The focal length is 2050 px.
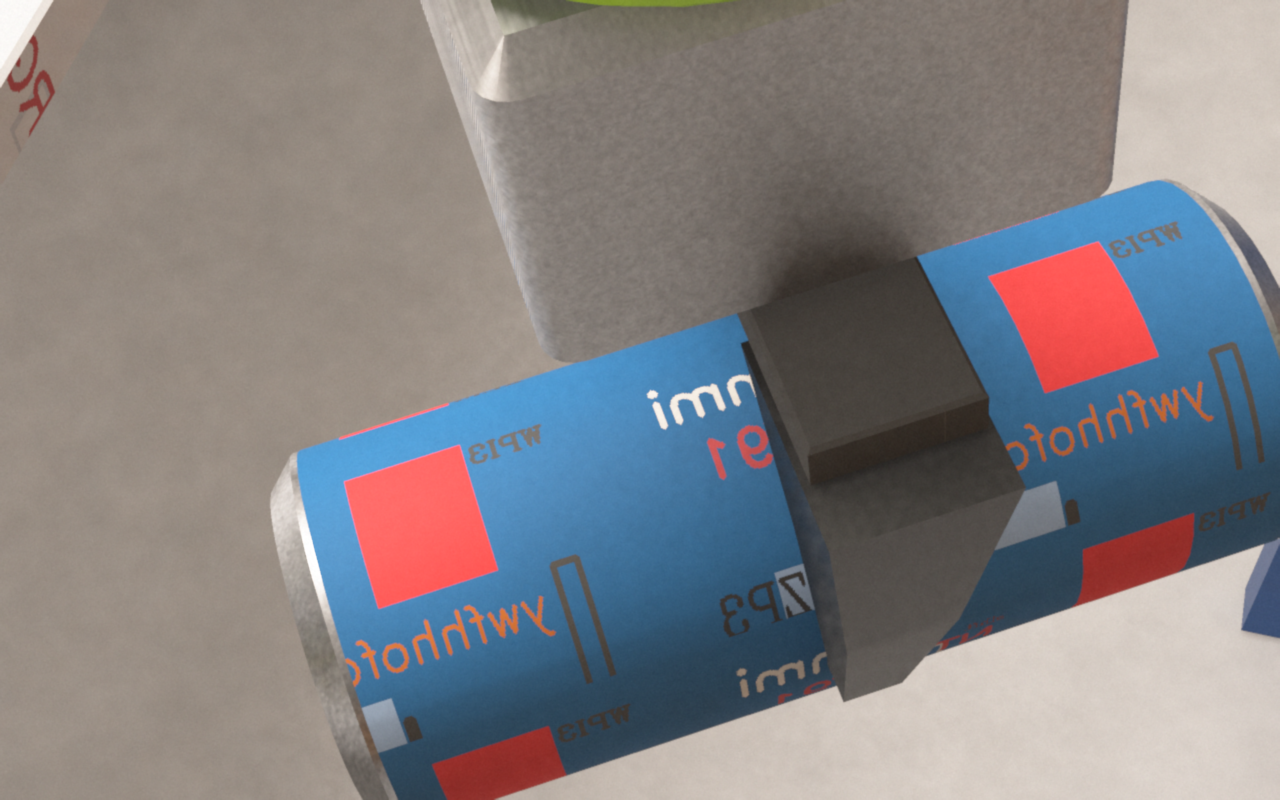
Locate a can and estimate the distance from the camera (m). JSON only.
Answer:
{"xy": [670, 528], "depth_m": 0.256}

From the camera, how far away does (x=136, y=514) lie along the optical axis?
5.033ft

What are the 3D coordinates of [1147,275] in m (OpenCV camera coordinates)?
(0.066, -0.016, 0.265)

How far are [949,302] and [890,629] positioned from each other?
6.0 centimetres

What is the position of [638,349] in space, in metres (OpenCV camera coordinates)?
(0.000, -0.007, 0.275)

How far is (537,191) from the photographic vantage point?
175mm

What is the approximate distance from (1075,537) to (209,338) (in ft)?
4.675

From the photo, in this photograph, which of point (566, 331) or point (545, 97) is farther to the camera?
point (566, 331)

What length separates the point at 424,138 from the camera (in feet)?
5.747

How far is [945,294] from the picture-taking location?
0.268 meters

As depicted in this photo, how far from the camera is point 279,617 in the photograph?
1480mm

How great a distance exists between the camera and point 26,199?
5.642ft

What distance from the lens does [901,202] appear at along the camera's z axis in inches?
7.50

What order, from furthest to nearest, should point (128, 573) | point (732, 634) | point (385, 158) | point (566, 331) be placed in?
point (385, 158), point (128, 573), point (732, 634), point (566, 331)

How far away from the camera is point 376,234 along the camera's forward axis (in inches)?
66.53

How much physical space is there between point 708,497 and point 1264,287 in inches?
3.03

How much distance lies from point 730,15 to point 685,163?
0.051 ft

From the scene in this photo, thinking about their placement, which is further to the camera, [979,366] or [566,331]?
[979,366]
